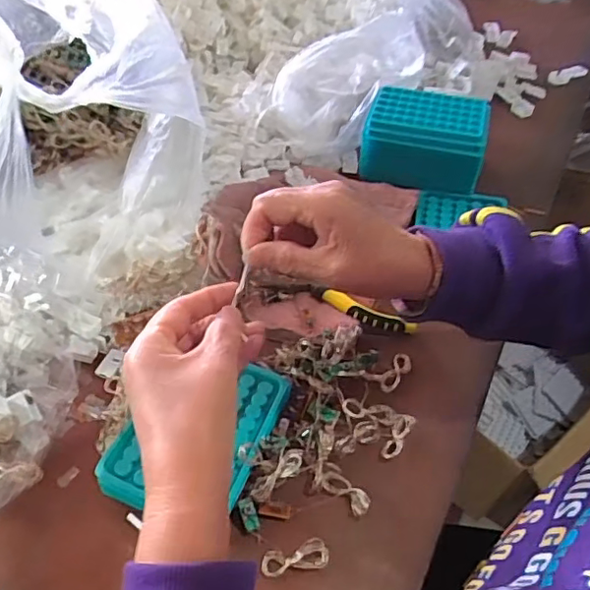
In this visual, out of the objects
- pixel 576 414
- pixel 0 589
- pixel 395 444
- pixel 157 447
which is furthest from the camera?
pixel 576 414

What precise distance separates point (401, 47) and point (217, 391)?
2.134ft

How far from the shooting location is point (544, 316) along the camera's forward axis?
418 millimetres

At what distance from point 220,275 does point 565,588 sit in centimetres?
35.2

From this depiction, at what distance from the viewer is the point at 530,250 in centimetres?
39.1

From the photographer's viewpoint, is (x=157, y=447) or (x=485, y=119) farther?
(x=485, y=119)

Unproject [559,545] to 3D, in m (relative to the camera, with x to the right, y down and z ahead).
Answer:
(0.149, 0.142, 0.336)

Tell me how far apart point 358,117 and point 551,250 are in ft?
1.19

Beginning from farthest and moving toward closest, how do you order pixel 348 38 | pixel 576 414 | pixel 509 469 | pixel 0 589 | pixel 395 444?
pixel 576 414 > pixel 509 469 > pixel 348 38 > pixel 395 444 > pixel 0 589

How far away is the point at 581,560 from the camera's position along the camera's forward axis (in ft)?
0.94

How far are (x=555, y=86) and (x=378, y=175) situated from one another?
40.2cm

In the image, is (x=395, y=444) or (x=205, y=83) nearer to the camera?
(x=395, y=444)

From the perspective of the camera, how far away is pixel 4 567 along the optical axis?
1.312 feet

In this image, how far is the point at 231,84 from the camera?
799mm

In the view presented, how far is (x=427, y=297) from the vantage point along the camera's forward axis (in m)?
0.38

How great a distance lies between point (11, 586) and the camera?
1.288ft

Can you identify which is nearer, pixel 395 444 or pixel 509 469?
pixel 395 444

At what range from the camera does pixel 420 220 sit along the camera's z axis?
663mm

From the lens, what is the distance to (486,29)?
1.02m

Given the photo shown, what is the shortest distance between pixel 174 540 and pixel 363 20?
0.88m

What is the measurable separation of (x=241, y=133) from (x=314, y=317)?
0.933 ft

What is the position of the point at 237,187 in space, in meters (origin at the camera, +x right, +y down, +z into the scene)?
(-0.062, -0.116, 0.638)

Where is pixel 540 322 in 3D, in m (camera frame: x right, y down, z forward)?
(0.175, 0.019, 0.424)
